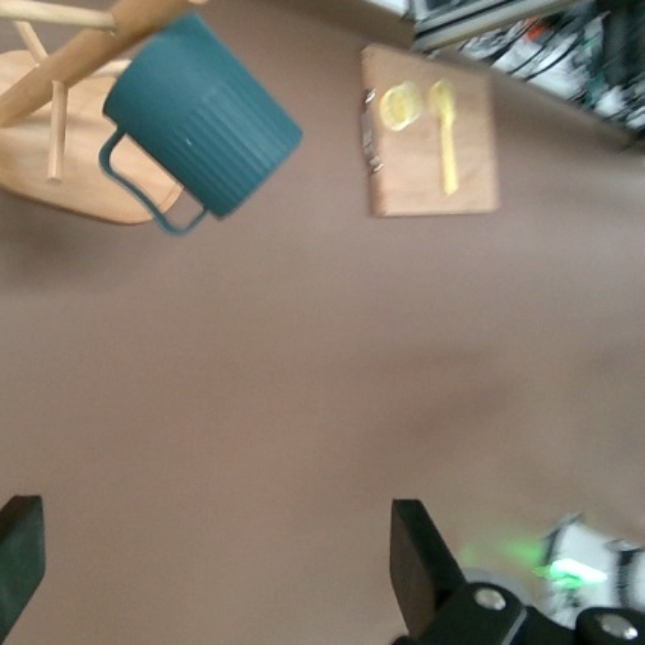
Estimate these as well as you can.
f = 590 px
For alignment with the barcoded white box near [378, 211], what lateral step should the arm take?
I can't see the barcoded white box here.
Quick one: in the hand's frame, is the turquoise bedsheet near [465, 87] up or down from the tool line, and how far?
There isn't a turquoise bedsheet in this view.
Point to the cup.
[207, 131]
